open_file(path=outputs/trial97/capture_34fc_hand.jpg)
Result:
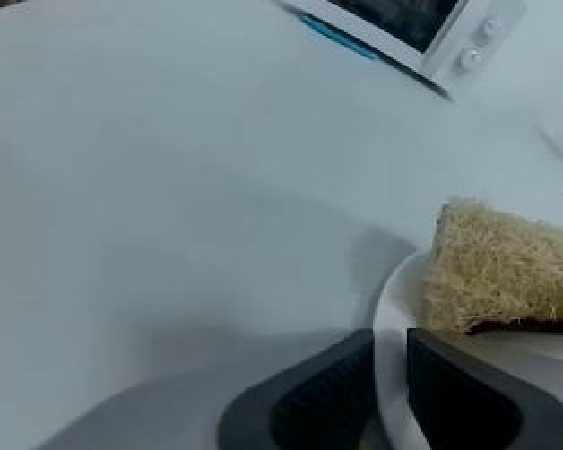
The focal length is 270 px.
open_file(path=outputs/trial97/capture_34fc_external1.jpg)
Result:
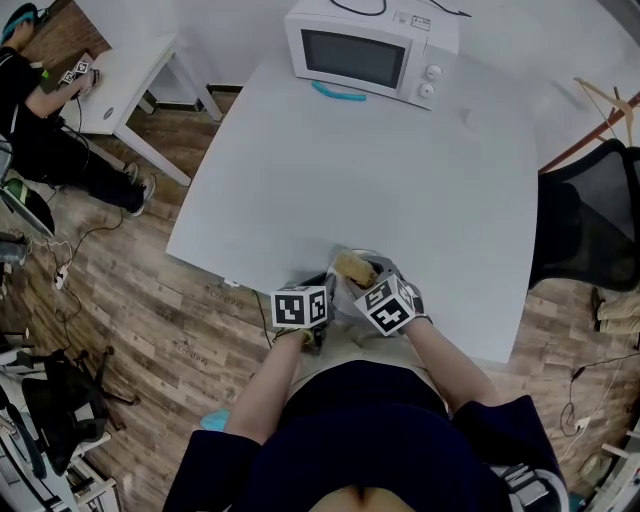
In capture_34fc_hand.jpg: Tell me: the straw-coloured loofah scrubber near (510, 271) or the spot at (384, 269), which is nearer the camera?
straw-coloured loofah scrubber near (510, 271)
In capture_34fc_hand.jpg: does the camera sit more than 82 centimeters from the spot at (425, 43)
No.
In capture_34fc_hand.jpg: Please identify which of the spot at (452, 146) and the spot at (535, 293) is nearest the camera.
spot at (535, 293)
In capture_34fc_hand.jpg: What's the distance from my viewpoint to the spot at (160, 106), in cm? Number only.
16.8
